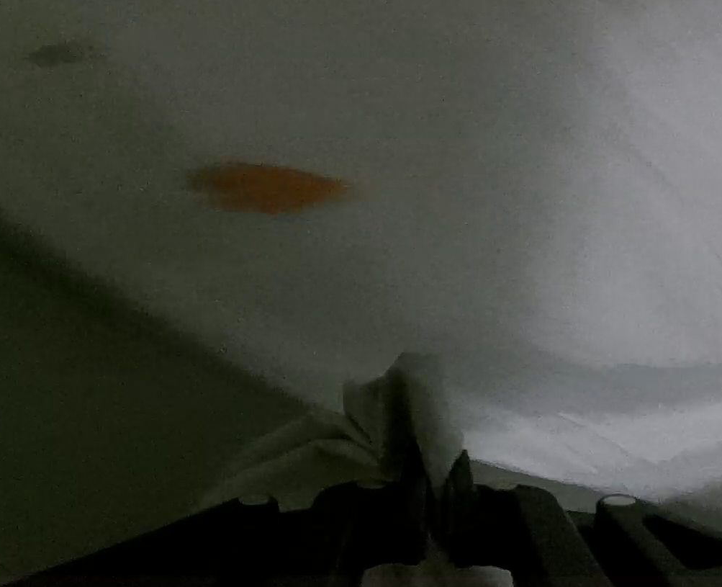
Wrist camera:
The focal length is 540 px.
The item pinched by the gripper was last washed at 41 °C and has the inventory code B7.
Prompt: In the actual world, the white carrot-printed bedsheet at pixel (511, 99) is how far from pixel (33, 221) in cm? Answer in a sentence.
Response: That's roughly 28.4 cm.

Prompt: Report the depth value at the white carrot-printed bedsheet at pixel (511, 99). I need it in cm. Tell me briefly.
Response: Somewhere near 21.5 cm.

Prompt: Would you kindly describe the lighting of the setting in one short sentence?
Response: The setting is dimly lit, with brighter light on the right side.

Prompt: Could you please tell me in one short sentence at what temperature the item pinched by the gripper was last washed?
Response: It was last washed at 41 °C.

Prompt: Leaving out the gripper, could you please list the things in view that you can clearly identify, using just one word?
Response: Fabric

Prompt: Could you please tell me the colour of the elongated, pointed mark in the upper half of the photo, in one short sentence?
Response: The elongated mark is orange.

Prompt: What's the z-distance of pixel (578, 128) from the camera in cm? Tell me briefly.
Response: Looks like 22.0 cm.

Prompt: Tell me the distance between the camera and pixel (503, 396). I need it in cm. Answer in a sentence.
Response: The camera is 36.0 cm from pixel (503, 396).

